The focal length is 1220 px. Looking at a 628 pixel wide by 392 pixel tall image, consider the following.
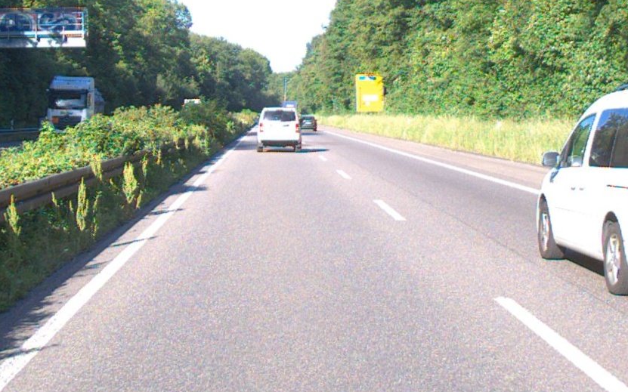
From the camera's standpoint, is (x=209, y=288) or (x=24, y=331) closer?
(x=24, y=331)

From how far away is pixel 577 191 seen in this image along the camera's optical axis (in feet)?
40.4

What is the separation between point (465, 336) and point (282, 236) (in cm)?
686

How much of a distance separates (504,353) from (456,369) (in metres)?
0.64

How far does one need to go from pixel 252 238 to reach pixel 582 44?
31108mm

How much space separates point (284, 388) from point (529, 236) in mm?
9085

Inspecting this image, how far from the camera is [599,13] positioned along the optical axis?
40443 millimetres

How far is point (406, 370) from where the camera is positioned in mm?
7459

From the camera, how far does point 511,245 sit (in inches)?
569

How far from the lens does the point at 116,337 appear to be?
8.29m

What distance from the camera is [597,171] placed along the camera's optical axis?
11717mm

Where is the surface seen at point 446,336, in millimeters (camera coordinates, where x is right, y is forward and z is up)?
(918, 8570, -929)

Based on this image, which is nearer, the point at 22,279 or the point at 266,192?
the point at 22,279

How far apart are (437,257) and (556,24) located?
122ft

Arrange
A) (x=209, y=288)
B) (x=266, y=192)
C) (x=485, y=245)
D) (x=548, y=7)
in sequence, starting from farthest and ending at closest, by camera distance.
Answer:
1. (x=548, y=7)
2. (x=266, y=192)
3. (x=485, y=245)
4. (x=209, y=288)

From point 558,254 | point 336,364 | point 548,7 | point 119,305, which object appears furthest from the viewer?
point 548,7

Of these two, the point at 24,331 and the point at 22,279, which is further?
the point at 22,279

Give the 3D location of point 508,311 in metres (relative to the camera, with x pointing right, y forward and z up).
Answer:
(1.54, 9.75, -0.87)

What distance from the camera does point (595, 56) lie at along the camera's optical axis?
42268 millimetres

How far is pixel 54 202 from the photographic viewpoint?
603 inches

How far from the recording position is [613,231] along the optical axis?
11124mm

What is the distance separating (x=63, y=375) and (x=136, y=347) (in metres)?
0.93

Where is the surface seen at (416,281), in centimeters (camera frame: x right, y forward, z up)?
(95, 1133, -74)
